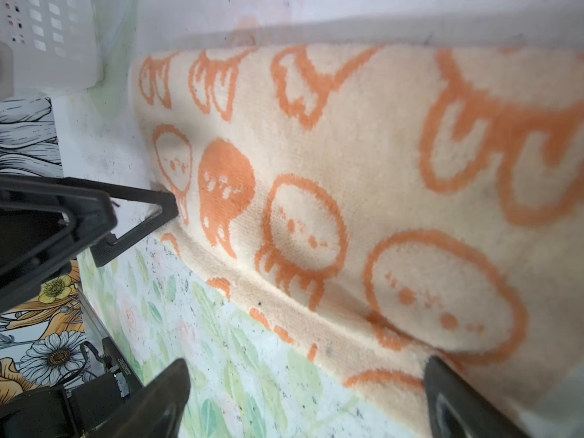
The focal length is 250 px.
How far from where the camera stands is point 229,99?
0.121 m

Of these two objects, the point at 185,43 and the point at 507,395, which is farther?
the point at 185,43

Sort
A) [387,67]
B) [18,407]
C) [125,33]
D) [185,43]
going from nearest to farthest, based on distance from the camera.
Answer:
[387,67], [185,43], [125,33], [18,407]

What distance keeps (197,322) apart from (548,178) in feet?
0.800

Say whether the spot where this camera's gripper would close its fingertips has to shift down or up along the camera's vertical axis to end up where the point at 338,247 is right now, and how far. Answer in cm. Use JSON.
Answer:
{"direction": "up", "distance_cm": 4.4}

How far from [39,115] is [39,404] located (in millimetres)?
477

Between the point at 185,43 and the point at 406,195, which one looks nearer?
the point at 406,195

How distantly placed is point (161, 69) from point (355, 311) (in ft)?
0.532

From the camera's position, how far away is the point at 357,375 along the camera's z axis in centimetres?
10.4

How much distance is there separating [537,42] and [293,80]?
7.3 cm

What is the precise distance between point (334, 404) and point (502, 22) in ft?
0.543

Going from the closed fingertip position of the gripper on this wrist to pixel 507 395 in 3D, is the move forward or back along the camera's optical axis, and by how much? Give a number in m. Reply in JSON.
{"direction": "back", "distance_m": 0.020}

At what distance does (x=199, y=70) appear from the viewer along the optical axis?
129 millimetres

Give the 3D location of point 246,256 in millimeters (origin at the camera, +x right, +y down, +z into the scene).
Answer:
(-25, 20, 137)

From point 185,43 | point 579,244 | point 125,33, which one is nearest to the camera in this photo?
point 579,244

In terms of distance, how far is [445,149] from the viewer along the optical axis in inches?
2.70

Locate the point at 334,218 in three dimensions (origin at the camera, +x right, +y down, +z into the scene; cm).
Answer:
(1.8, 0.0, 10.0)

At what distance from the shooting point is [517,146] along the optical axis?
59 mm

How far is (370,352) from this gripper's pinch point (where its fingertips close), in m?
0.030

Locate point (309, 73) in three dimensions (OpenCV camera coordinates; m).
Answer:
(0.007, -0.049, 0.091)

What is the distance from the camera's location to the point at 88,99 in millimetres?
331

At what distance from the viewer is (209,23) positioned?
0.153m

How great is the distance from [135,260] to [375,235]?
1.027 ft

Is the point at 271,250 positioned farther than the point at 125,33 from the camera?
No

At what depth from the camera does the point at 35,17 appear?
234 millimetres

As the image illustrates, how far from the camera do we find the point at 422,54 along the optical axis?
0.231ft

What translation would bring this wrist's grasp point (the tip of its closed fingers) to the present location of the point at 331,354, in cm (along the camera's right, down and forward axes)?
(1.4, 0.5, 2.1)
